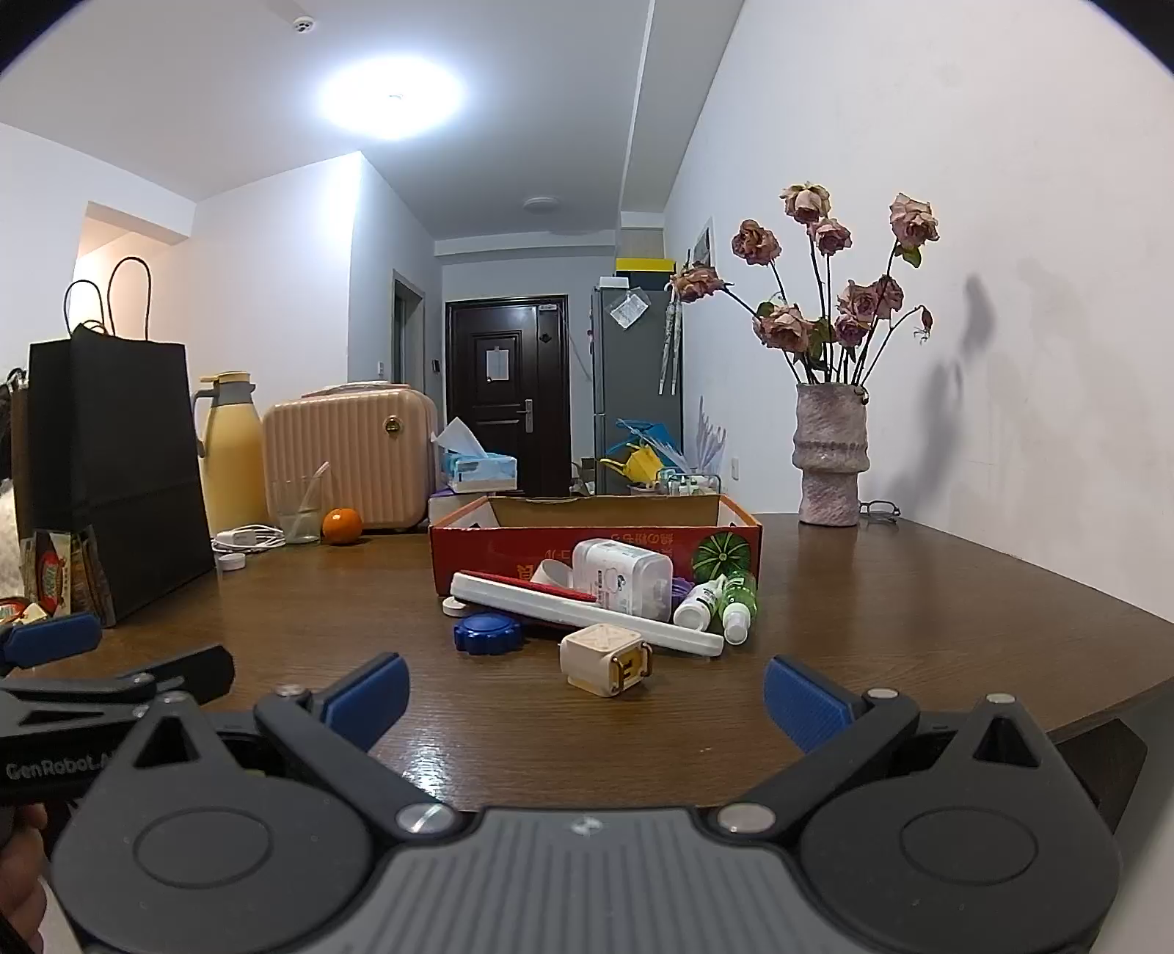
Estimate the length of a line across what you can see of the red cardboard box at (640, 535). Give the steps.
True span ≈ 32.3 cm
Endpoints: (431, 548), (762, 528)
Span in the image = √((762 − 431)² + (548 − 528)²) = 332 px
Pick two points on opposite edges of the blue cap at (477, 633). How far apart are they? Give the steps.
True span ≈ 5.2 cm
Endpoints: (453, 633), (521, 633)
Span in the image = 521 − 453 = 68 px
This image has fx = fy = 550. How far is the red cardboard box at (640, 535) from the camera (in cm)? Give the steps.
Distance = focal length × true span / span in the image = 550 × 32.3 / 332 = 53.5 cm
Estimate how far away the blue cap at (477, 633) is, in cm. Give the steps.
Distance = focal length × true span / span in the image = 550 × 5.2 / 68 = 42.1 cm
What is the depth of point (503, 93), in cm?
216.4
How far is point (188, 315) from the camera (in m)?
2.66
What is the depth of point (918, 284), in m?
0.79
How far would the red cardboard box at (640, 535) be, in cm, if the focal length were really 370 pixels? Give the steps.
Distance = focal length × true span / span in the image = 370 × 32.3 / 332 = 36.0 cm
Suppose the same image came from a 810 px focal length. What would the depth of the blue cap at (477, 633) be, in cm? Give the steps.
Distance = focal length × true span / span in the image = 810 × 5.2 / 68 = 61.9 cm
